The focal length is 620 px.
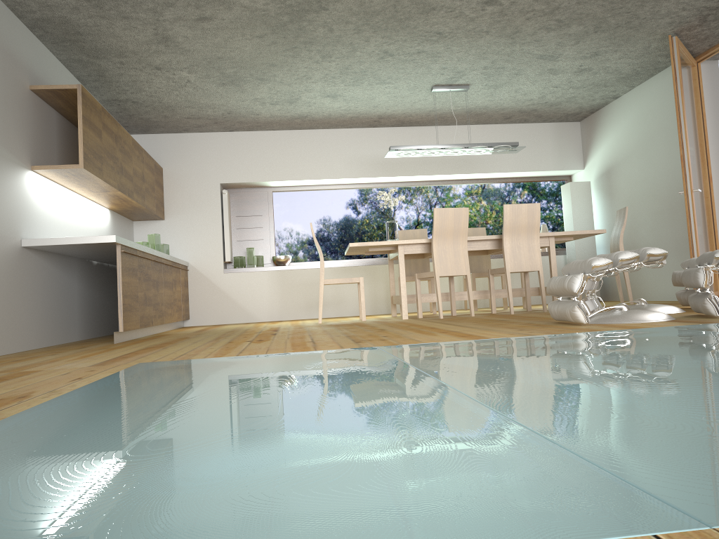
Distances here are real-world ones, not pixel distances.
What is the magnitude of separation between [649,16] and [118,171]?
4.85 m

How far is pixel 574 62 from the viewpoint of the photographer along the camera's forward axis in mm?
6209

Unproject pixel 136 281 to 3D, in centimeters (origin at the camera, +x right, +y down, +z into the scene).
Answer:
(-185, 25, 516)

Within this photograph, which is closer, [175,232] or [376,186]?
[175,232]

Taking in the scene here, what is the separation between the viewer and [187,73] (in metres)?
5.90

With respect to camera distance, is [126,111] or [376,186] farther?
[376,186]

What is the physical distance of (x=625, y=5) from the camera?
5011 mm

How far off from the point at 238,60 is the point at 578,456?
17.6ft

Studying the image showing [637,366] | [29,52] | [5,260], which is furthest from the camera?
[29,52]

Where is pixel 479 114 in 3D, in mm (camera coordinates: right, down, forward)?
(1510, -1726, 7852)

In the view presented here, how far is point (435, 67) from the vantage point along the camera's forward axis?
614cm

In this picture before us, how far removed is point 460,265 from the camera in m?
5.82

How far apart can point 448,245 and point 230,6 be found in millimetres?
2781

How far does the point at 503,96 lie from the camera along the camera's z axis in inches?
283

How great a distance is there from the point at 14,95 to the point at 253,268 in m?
3.83

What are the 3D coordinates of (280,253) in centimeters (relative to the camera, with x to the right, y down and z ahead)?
(-106, 3, 836)

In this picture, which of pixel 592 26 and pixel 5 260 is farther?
pixel 592 26

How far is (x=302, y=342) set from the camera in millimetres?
3647

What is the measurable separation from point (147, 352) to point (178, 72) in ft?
10.8

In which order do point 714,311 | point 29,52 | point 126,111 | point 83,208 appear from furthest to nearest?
point 126,111, point 83,208, point 29,52, point 714,311

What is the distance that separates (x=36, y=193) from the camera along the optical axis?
15.7ft

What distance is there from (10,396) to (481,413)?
1.52 metres

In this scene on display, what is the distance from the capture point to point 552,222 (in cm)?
882
